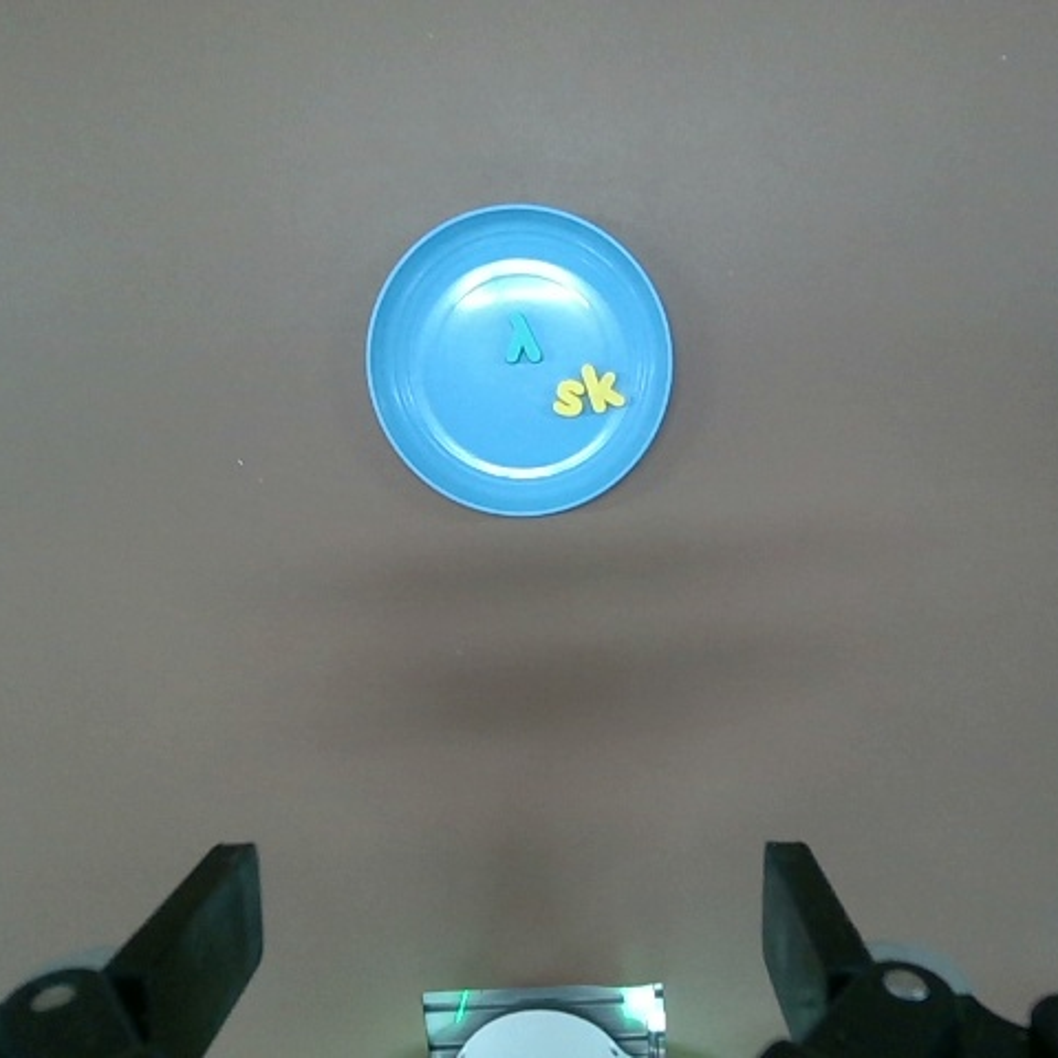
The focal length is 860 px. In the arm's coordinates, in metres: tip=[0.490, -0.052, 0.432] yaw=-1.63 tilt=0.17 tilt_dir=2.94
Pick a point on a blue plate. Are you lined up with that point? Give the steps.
Blue plate: pixel (446, 422)
Spot straight below the gripper: (568, 470)
Gap right in the picture ≈ -0.081 m
Gap up in the picture ≈ 0.033 m
Picture right, in the arm's axes = (cos(yaw), sin(yaw)) = (cos(-1.63), sin(-1.63)) = (-0.059, -0.998)
Picture up, in the arm's axes = (-sin(yaw), cos(yaw)) = (0.998, -0.059)
Move = gap right · picture right + gap up · picture up = -0.081 · (-0.059, -0.998) + 0.033 · (0.998, -0.059) = (0.038, 0.079) m
New position = tip + move = (0.490, -0.052) + (0.038, 0.079) = (0.528, 0.027) m
Length of the move = √(0.038² + 0.079²) = 0.088 m
Lined up (within 0.02 m)? 0.088 ≥ 0.02, so no
